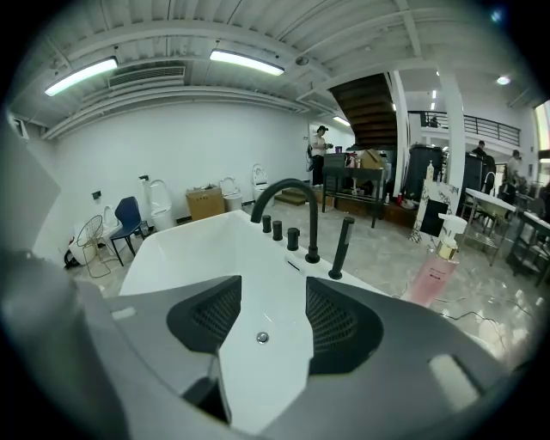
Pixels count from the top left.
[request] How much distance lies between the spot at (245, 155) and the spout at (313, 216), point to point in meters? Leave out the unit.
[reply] 3.01
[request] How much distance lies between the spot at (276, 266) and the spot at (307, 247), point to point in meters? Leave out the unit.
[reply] 1.03
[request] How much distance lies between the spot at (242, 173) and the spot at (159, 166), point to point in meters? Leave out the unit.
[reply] 1.81
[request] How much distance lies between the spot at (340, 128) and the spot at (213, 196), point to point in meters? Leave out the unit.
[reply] 5.97
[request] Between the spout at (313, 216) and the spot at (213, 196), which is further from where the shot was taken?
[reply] spot at (213, 196)
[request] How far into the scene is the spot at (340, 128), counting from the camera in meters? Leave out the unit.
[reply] 4.78
